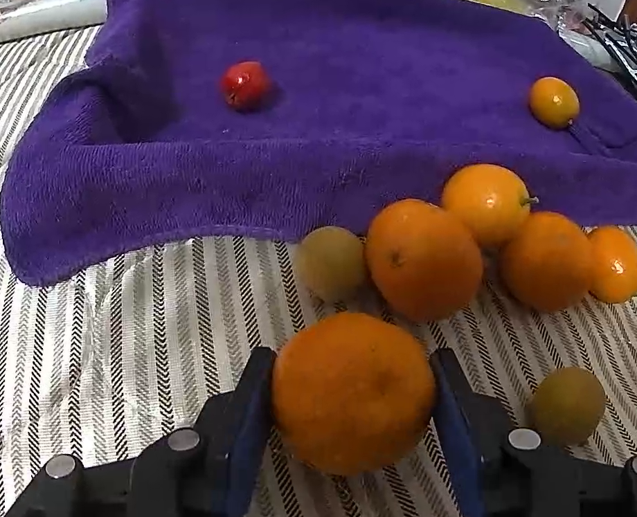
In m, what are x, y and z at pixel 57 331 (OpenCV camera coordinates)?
(-0.092, 0.026, 0.128)

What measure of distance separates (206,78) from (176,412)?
6.97 inches

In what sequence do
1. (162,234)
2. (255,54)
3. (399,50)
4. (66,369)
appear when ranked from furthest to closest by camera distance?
(399,50) → (255,54) → (162,234) → (66,369)

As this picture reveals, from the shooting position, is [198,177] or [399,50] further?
[399,50]

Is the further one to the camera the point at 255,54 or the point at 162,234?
the point at 255,54

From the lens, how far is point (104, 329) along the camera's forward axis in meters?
0.131

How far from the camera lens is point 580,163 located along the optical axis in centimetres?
16.6

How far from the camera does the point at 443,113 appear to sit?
22.7cm

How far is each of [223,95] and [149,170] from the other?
0.081 m

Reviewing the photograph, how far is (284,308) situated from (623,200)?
7.42 inches

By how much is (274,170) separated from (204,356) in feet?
0.215

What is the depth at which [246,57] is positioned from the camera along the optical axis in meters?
0.235

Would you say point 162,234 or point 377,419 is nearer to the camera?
point 377,419

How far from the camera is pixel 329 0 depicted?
10.61 inches

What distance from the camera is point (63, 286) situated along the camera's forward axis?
138 mm

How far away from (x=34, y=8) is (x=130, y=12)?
0.124 meters

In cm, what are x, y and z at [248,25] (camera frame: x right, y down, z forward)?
(-5.0, -15.6, 25.4)

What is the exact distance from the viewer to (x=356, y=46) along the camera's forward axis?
26.2 centimetres

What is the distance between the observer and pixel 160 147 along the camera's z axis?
131 millimetres

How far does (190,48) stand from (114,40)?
62 mm

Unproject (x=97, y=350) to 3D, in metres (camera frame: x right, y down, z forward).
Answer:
(-0.075, 0.031, 0.127)

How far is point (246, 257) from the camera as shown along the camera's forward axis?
157 mm

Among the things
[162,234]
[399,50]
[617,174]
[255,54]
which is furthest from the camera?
[399,50]
